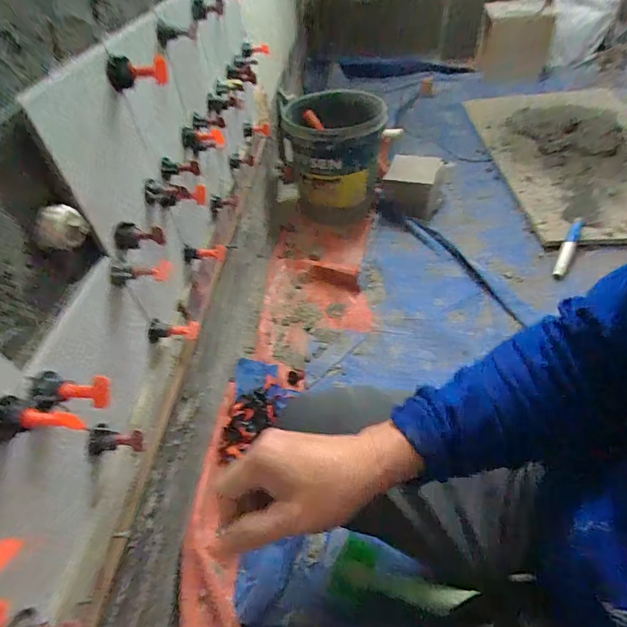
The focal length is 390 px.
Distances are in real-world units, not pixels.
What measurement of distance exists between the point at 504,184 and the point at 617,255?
1.538 ft

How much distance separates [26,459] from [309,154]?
1073mm

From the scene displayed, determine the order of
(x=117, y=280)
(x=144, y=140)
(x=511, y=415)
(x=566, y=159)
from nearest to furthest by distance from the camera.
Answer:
(x=511, y=415), (x=117, y=280), (x=144, y=140), (x=566, y=159)

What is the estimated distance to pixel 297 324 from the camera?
1.055 meters

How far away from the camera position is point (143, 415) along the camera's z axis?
18.19 inches

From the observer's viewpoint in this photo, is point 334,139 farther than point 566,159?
No

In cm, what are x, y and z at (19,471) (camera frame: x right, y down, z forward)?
(-23.5, 12.6, 31.3)

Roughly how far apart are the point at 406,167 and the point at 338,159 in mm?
246

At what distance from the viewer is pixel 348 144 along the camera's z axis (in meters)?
1.126

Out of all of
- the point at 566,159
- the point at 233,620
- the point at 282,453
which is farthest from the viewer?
the point at 566,159

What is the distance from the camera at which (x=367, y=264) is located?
118.5 cm

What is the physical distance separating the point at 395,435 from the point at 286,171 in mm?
1257

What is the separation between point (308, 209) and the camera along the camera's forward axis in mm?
1323

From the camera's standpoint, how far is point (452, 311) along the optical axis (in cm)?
105.3

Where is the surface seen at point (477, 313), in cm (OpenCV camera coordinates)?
(43.4, 0.1, 103.8)

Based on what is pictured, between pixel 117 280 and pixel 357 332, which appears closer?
pixel 117 280

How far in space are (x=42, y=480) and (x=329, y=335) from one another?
0.737 meters

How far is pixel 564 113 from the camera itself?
1.722 meters

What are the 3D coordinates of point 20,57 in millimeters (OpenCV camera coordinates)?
(-237, -208, 317)

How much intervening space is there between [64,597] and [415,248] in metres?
1.132

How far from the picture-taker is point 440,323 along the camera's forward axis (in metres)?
1.027

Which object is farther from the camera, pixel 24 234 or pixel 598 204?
pixel 598 204

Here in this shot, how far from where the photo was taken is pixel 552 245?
1218mm
